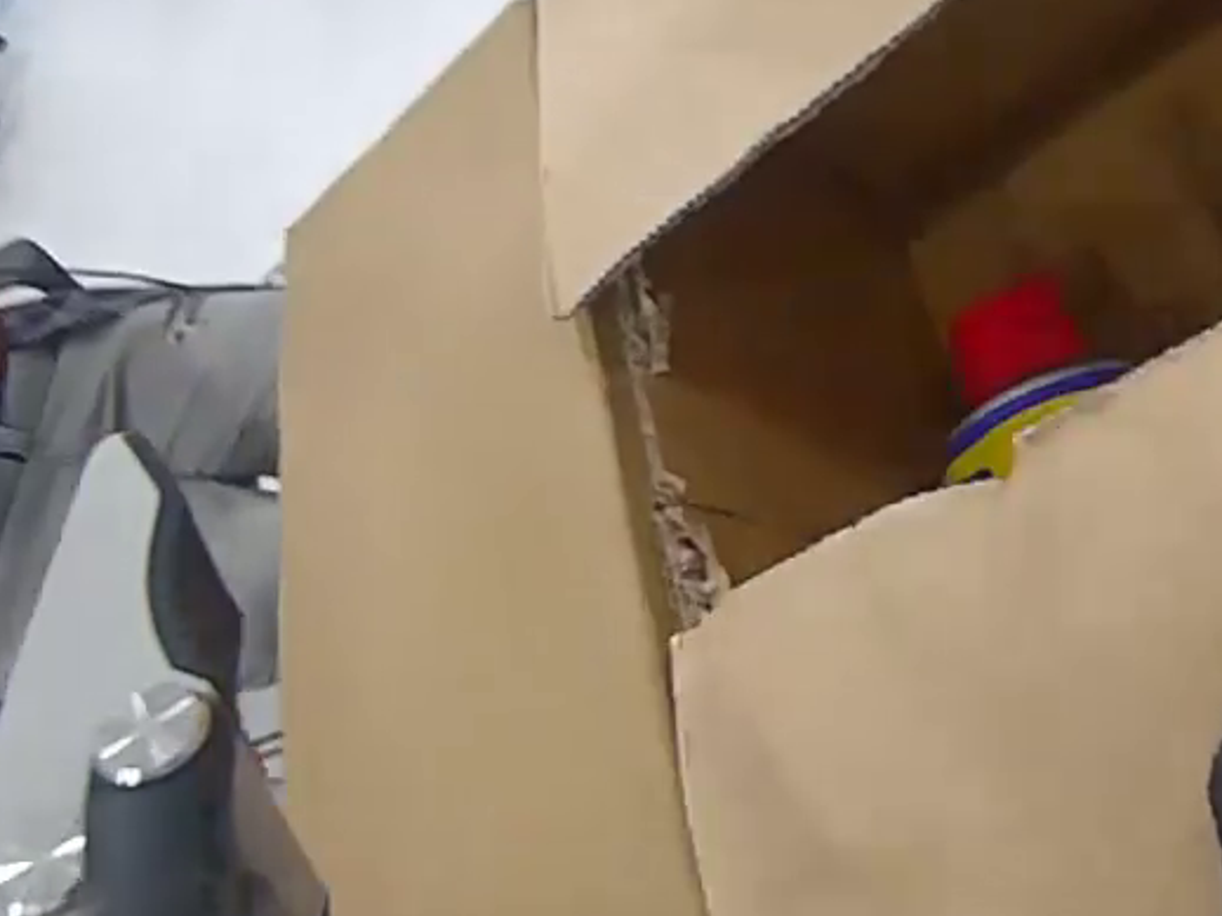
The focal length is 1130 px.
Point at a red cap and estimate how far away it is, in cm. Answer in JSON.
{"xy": [1011, 337], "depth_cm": 29.3}
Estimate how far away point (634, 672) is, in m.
0.203
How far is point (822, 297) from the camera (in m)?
0.311
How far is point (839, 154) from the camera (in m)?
0.341
